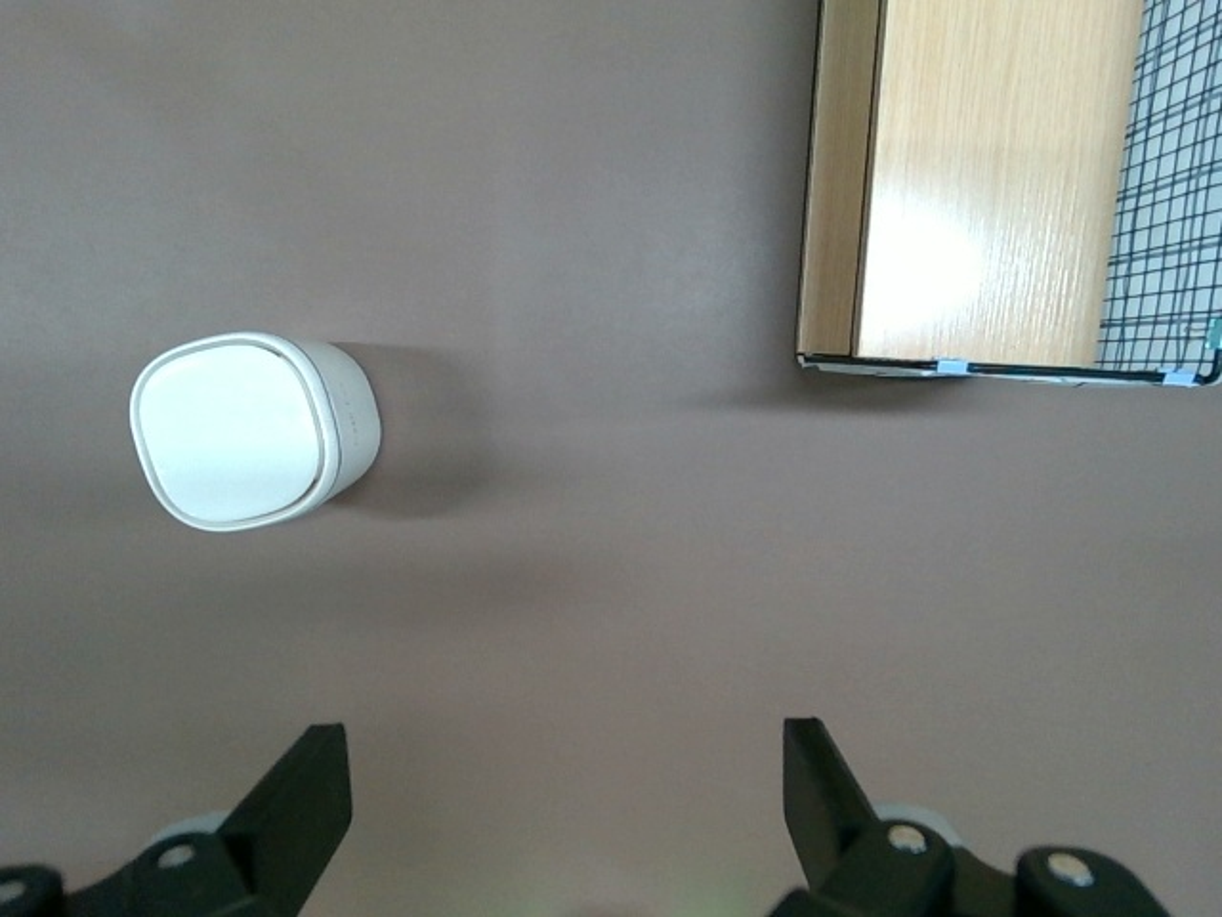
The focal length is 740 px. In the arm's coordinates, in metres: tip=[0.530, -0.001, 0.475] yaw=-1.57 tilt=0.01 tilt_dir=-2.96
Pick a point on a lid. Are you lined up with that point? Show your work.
Lid: pixel (222, 411)
Spot straight below the gripper: (609, 444)
Gap right in the image ≈ -0.254 m
Gap up in the image ≈ 0.044 m
Image right, in the arm's axes = (cos(yaw), sin(yaw)) = (cos(-1.57), sin(-1.57)) = (0.001, -1.000)
Image up, in the arm's axes = (-sin(yaw), cos(yaw)) = (1.000, 0.001)
Move = gap right × image right + gap up × image up = -0.254 × (0.001, -1.000) + 0.044 × (1.000, 0.001) = (0.044, 0.254) m
Target = tip + move = (0.530, -0.001) + (0.044, 0.254) = (0.574, 0.253) m
Length of the move = √(0.044² + 0.254²) = 0.258 m
Lined up (within 0.02 m)? 0.258 ≥ 0.02, so no
